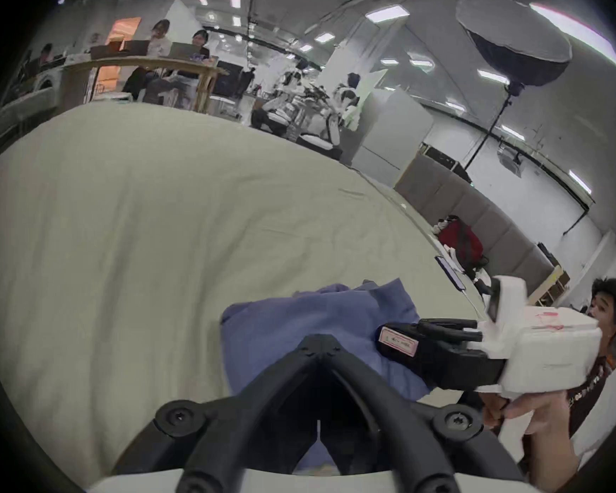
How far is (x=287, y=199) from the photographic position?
1.353 ft

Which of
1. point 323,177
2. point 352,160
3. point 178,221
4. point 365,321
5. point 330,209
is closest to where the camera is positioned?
point 365,321

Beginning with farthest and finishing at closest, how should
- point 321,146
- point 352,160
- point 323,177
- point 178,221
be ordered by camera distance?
1. point 352,160
2. point 321,146
3. point 323,177
4. point 178,221

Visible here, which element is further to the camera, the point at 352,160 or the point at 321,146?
the point at 352,160

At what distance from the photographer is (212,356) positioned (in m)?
0.139

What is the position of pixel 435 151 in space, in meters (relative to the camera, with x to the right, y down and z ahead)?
(2.847, -2.199, 3.628)

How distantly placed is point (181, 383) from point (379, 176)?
3795mm

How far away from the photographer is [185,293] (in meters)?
0.167

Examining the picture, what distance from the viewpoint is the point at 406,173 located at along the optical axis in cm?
124.0

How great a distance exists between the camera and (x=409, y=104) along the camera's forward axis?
2439 mm

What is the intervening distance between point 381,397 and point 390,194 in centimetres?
117.2

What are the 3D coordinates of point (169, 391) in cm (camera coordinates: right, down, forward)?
(-10.5, 10.5, 9.9)

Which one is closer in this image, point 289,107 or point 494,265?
point 494,265

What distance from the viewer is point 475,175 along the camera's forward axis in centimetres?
458.9

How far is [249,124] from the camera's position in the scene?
10.631 ft

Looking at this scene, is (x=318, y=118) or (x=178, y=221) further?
(x=318, y=118)

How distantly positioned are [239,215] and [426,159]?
4.303 ft

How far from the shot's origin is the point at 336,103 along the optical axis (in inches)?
94.04

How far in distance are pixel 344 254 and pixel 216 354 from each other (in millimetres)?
262

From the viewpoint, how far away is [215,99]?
64.68 inches

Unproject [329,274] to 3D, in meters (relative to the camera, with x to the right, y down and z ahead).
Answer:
(0.030, 0.041, 0.289)

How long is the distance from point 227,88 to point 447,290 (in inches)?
315.70

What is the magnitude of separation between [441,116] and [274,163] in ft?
28.789
